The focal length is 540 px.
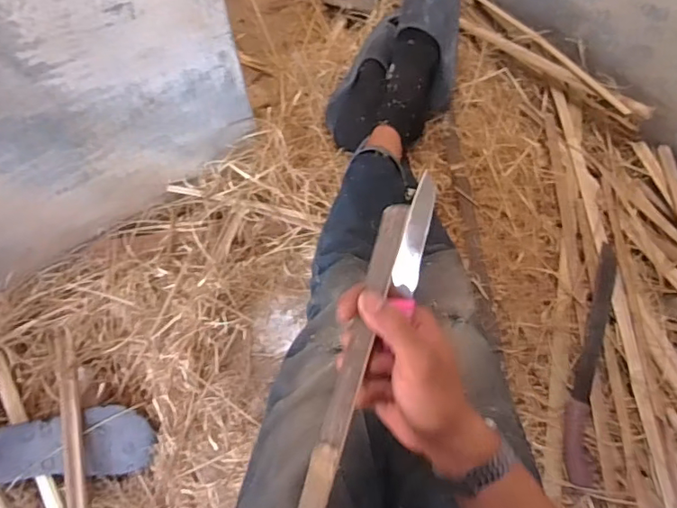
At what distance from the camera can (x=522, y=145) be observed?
1024mm

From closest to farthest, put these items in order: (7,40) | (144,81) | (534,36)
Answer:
1. (7,40)
2. (144,81)
3. (534,36)

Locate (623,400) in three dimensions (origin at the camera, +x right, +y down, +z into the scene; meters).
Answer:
(0.472, 0.242, 0.860)

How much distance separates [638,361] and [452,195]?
43.5 centimetres

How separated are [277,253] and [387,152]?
0.288 metres

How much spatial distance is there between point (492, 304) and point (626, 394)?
0.851 ft

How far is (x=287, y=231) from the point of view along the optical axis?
1021 millimetres

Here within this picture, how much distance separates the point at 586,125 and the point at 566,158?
108 millimetres

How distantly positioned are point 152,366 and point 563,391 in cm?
68.5

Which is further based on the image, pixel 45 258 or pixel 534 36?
pixel 534 36

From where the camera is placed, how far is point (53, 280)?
1.010m

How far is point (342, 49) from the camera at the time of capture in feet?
3.651

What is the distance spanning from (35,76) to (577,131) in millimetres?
941

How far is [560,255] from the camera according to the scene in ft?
3.145

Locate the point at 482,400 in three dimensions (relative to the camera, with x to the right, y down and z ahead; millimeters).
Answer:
(170, 172, 623)

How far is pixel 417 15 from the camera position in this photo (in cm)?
98.6

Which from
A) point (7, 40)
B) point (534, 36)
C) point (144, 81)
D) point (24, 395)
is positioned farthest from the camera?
point (534, 36)

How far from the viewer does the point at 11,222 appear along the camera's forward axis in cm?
89.4

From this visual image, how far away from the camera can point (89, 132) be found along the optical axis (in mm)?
830

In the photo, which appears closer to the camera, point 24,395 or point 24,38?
point 24,38

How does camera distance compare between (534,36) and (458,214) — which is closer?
(458,214)

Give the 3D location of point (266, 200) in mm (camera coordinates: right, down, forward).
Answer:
(-134, -101, 1021)

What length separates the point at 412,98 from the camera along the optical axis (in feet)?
3.102
